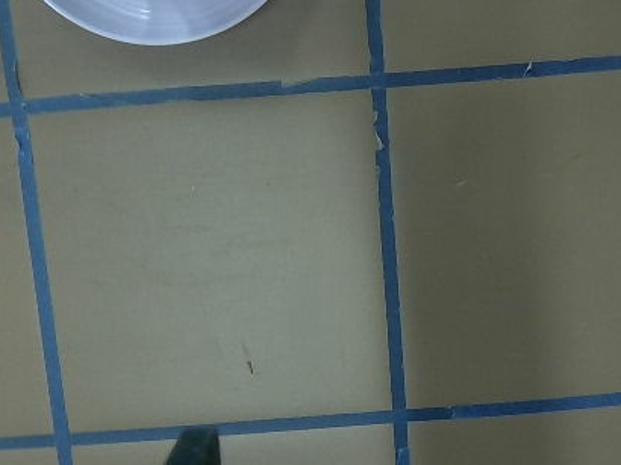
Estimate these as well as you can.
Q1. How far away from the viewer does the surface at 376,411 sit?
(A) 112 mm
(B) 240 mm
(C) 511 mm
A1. (C) 511 mm

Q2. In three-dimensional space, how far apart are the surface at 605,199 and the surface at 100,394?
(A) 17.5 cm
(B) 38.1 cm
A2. (B) 38.1 cm

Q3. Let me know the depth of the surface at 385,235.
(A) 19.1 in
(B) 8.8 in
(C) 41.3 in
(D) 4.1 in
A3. (A) 19.1 in

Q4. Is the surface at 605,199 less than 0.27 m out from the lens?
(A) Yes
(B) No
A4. (B) No

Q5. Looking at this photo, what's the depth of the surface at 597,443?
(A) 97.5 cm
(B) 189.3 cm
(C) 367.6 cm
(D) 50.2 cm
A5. (D) 50.2 cm

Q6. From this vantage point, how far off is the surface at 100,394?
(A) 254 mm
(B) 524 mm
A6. (B) 524 mm

